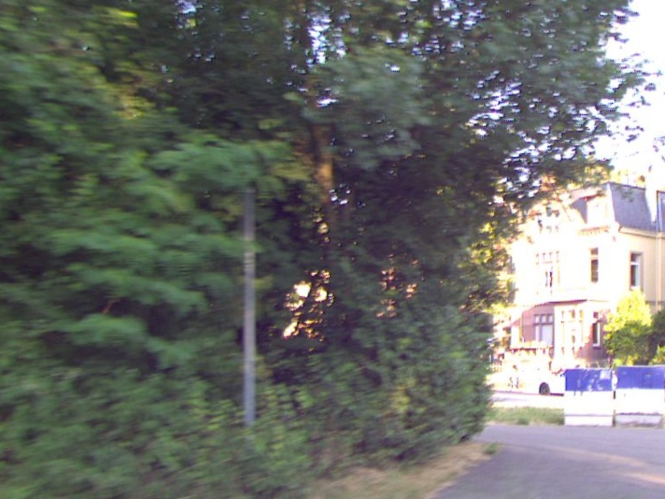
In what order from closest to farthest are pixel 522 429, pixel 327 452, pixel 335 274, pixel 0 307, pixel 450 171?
pixel 0 307, pixel 327 452, pixel 335 274, pixel 450 171, pixel 522 429

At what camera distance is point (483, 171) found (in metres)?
11.9

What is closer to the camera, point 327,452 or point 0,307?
point 0,307

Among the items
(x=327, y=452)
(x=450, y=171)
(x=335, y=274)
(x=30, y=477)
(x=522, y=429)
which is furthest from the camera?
(x=522, y=429)

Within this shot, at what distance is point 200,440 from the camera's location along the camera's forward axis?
344 inches

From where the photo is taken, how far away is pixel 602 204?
5961 cm

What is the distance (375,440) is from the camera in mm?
10231

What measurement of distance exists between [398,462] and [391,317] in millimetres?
1684

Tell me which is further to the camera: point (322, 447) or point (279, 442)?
point (322, 447)

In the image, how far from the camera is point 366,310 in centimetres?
1036

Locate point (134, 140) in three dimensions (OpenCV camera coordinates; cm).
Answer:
(-183, -96, 918)

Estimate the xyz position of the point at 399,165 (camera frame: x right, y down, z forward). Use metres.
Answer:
(0.98, -1.13, 13.44)

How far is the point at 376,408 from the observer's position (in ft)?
33.4

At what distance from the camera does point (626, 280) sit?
5885 cm

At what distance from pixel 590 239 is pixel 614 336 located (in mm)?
8178

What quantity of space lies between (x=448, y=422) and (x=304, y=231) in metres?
3.52

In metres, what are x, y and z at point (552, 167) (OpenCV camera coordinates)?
(2.84, -1.02, 11.88)

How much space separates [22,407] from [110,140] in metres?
2.58

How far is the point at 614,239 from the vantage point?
192ft

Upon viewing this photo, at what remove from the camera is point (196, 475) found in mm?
8506

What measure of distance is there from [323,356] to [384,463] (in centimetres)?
139

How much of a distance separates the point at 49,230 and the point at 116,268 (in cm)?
60

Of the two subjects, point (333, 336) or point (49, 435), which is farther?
point (333, 336)
